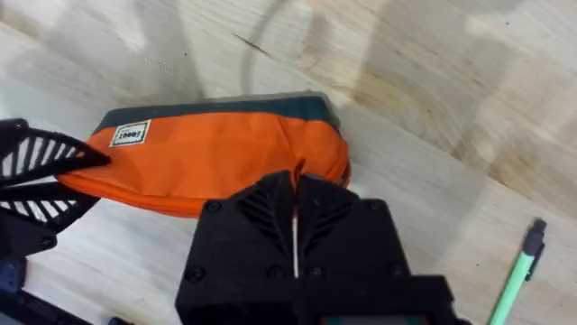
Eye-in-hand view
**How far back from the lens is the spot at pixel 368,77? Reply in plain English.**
I'd estimate 25.5 cm.

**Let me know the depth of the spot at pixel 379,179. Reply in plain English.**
Looks like 29.1 cm.

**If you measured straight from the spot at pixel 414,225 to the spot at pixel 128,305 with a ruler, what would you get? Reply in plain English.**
37.1 cm

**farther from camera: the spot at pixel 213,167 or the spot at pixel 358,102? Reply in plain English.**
The farther one is the spot at pixel 358,102.

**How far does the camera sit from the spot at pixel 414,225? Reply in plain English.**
I'd say 30.4 cm.

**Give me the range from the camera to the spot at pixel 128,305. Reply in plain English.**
Roughly 42.7 cm from the viewpoint.

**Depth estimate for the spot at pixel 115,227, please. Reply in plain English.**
Around 37.1 cm.

